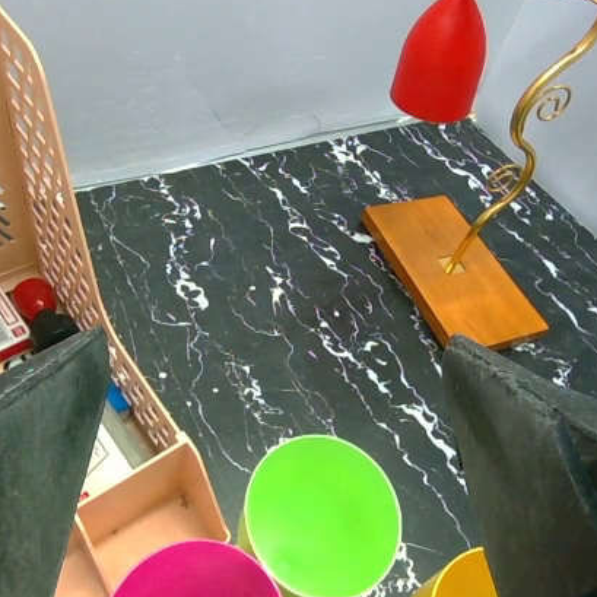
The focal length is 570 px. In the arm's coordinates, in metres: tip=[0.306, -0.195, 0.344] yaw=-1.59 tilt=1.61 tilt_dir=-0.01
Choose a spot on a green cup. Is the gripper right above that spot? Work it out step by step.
Green cup: at (321, 514)
Where the gripper would land: (206, 552)
Offset right in the image ≈ 0.065 m
Offset up in the image ≈ 0.033 m
Image right, in the arm's axes = (cos(yaw), sin(yaw)) = (cos(-1.59), sin(-1.59)) = (-0.019, -1.000)
Image up, in the arm's axes = (-sin(yaw), cos(yaw)) = (1.000, -0.019)
Move = offset right · image right + offset up · image up = 0.065 · (-0.019, -1.000) + 0.033 · (1.000, -0.019) = (0.032, -0.066) m
New position = tip + move = (0.306, -0.195) + (0.032, -0.066) = (0.338, -0.261) m
Length of the move = √(0.032² + (-0.066)²) = 0.073 m
Lined up (within 0.02 m)? 0.073 ≥ 0.02, so no
